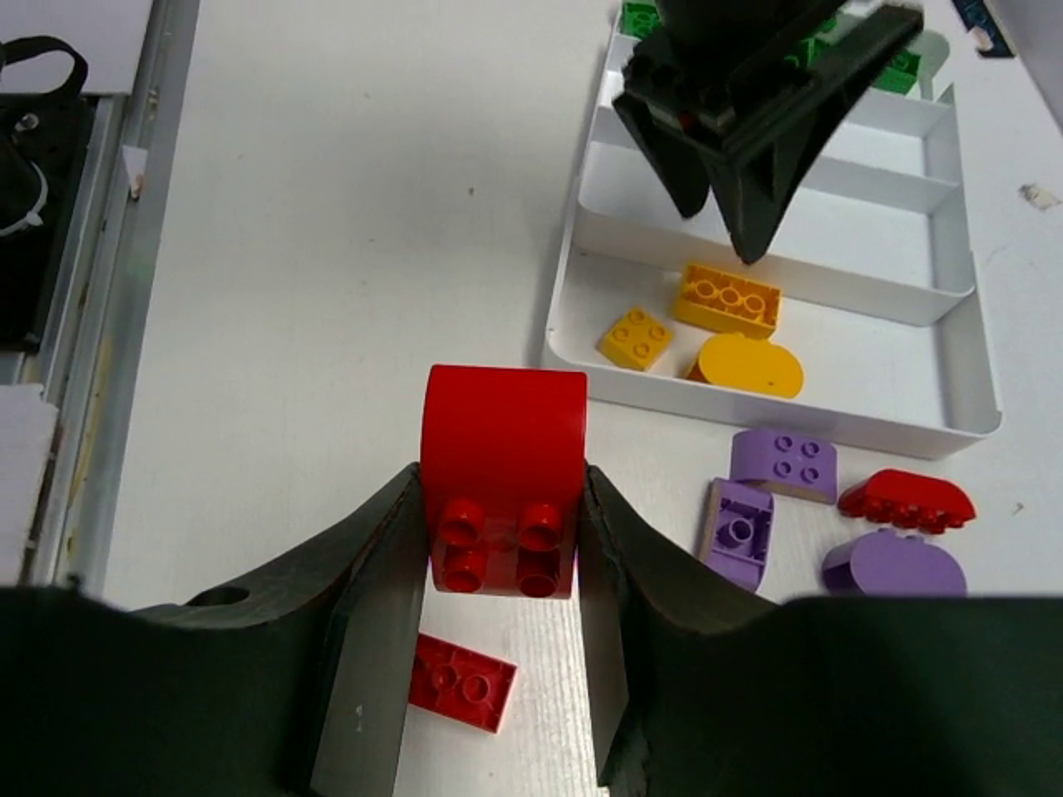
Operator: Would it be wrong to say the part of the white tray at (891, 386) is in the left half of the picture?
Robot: Yes.
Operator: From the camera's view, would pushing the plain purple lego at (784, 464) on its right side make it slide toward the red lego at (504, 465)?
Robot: Yes.
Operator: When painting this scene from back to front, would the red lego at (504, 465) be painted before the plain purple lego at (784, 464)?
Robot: No.
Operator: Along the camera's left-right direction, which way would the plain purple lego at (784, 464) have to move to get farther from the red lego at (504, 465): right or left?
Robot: Right.
